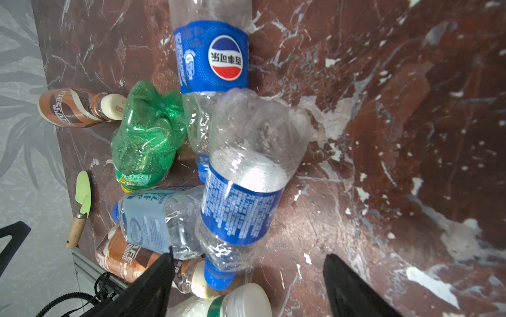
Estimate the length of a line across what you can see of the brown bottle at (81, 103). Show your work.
Real span: about 5.3 cm
Opposite edges: (81, 127), (82, 89)
Span in pixels = sqrt((82 - 81)^2 + (127 - 89)^2) = 38 px
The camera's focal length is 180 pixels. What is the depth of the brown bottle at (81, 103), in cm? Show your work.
Depth = focal length * real span / span in pixels = 180 * 5.3 / 38 = 25.1 cm
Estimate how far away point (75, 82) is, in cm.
35.8
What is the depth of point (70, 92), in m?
0.256
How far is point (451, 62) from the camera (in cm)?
9.3
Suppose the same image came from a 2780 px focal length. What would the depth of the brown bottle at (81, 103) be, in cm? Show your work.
Depth = focal length * real span / span in pixels = 2780 * 5.3 / 38 = 387.7 cm
